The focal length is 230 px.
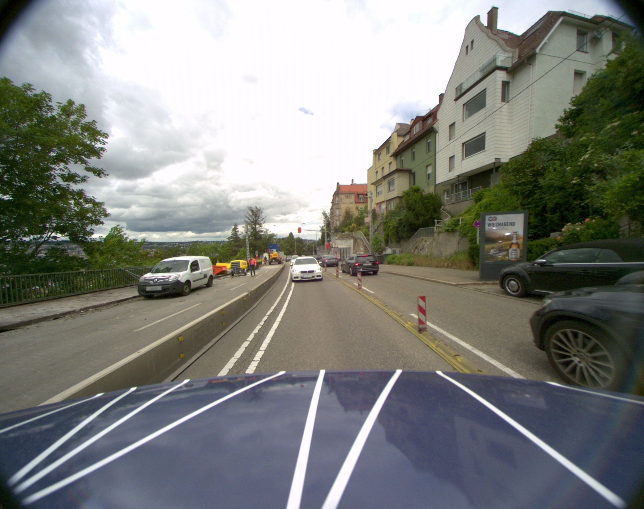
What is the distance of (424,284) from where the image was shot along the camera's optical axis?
10177 millimetres

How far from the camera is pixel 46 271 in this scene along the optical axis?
1080 centimetres

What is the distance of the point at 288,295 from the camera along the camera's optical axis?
31.0ft

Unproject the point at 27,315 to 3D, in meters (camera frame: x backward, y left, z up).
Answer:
(-7.24, 9.47, -1.85)

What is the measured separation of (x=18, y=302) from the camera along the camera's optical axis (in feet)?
30.6

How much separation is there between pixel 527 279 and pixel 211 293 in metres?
12.2

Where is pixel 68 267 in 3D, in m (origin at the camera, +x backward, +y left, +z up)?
(-11.14, 12.54, -0.50)

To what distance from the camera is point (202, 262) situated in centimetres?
1207

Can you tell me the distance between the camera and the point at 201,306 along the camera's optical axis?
8209 mm

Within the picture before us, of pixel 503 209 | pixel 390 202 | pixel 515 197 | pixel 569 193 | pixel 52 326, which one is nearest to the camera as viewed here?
pixel 52 326

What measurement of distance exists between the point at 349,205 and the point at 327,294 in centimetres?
5777

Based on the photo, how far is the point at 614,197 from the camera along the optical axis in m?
5.13

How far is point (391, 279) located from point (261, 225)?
205 feet

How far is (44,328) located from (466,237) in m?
19.5

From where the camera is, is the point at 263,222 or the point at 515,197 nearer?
the point at 515,197

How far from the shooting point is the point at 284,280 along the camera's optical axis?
1521 centimetres

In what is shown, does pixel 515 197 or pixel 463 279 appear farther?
pixel 515 197

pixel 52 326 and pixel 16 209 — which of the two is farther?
pixel 16 209

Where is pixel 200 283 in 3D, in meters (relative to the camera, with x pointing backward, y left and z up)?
(-11.44, 6.23, -1.32)

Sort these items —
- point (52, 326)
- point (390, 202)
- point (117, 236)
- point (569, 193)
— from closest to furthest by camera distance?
point (52, 326) < point (569, 193) < point (117, 236) < point (390, 202)

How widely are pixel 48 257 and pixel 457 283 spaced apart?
18.5 m

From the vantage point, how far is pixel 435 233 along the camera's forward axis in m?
18.3

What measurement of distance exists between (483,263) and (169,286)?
40.8 ft
